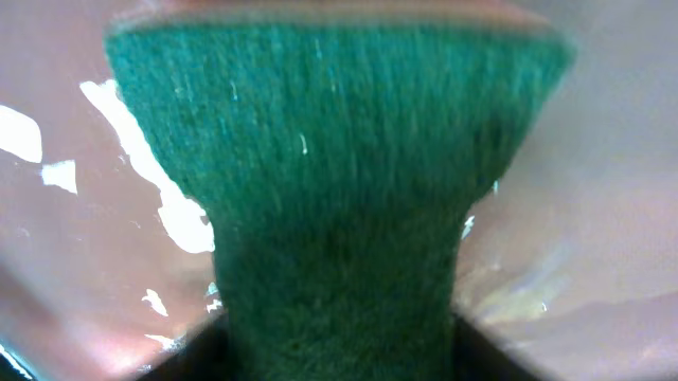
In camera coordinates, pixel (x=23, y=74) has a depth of 0.061 meters.
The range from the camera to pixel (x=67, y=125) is 0.066 meters.
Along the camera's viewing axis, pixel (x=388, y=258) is 0.062 meters out.
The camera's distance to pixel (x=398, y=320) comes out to 0.063 meters.
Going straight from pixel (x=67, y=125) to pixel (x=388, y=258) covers 0.066 meters.
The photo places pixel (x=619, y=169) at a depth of 0.076 meters.
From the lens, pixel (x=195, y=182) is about 0.062 meters away.
